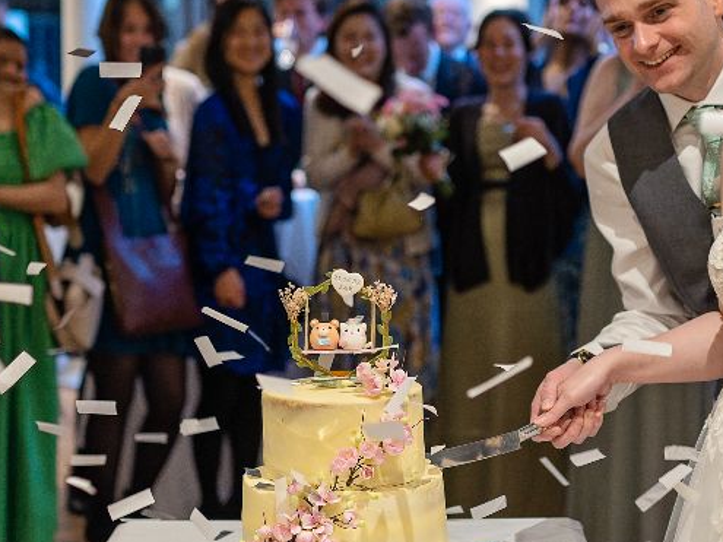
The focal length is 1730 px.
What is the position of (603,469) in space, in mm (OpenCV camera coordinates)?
(743, 609, 5265)

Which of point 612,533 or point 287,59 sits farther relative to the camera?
point 287,59

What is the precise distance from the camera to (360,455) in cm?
249

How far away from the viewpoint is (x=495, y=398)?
17.8 ft

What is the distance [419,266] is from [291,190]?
0.49 metres

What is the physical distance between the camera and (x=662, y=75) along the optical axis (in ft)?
9.97

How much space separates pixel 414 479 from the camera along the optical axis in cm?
255

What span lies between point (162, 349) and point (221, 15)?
1.06 metres

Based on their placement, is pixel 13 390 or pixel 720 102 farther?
pixel 13 390

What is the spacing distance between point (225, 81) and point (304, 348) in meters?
2.80

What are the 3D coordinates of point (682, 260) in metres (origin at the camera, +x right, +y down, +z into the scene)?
(0.59, -0.02, 3.13)

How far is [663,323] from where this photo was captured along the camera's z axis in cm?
311

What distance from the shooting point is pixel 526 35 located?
5685 mm

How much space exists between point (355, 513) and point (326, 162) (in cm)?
320

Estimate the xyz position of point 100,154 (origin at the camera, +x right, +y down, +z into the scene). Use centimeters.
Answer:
(-79, -35, 527)

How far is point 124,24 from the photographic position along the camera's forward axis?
213 inches

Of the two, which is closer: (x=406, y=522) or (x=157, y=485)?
(x=406, y=522)

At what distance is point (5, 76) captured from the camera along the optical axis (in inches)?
208

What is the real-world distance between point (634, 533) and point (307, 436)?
9.83 ft

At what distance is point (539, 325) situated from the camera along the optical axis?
17.6 feet

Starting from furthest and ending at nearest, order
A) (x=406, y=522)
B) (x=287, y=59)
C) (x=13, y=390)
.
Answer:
1. (x=287, y=59)
2. (x=13, y=390)
3. (x=406, y=522)

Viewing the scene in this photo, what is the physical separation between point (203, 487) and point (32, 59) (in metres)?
8.74

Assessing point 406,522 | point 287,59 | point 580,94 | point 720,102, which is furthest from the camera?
point 287,59
